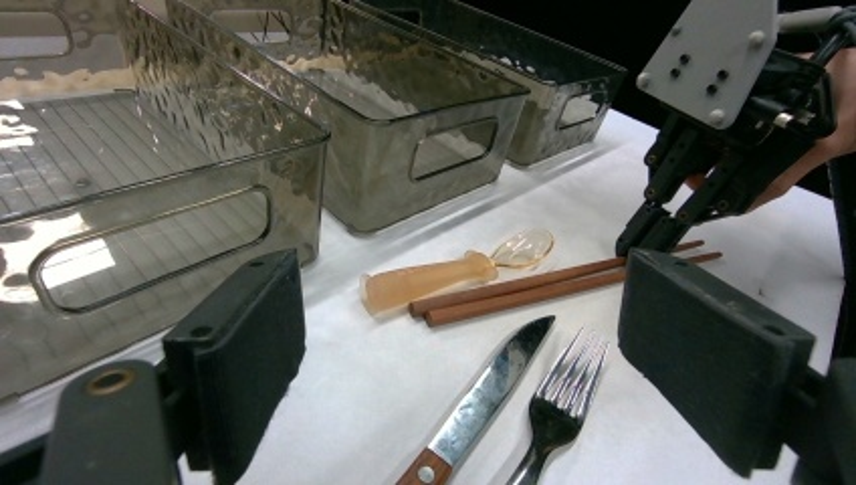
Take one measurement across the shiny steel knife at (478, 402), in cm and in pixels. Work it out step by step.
Actual size ≈ 1.5 cm
Edge pixels: (466, 393), (494, 414)
Apparent size = √((494 - 466)² + (414 - 393)²) = 35 px
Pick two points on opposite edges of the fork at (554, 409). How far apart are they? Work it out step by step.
Actual size ≈ 2.3 cm
Edge pixels: (532, 401), (581, 420)
Apparent size = √((581 - 532)² + (420 - 401)²) = 53 px
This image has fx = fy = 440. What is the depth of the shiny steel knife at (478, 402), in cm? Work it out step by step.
Distance = focal length × actual size / apparent size = 440 × 1.5 / 35 = 18.9 cm
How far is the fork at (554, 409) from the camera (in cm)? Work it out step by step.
Distance = focal length × actual size / apparent size = 440 × 2.3 / 53 = 19.1 cm
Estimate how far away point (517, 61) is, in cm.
50.7
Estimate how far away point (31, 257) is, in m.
0.134
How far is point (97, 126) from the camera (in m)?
0.307
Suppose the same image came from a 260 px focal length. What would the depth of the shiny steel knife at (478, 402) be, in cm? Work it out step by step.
Distance = focal length × actual size / apparent size = 260 × 1.5 / 35 = 11.1 cm
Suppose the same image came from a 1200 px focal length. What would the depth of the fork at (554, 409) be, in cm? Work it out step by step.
Distance = focal length × actual size / apparent size = 1200 × 2.3 / 53 = 52.1 cm
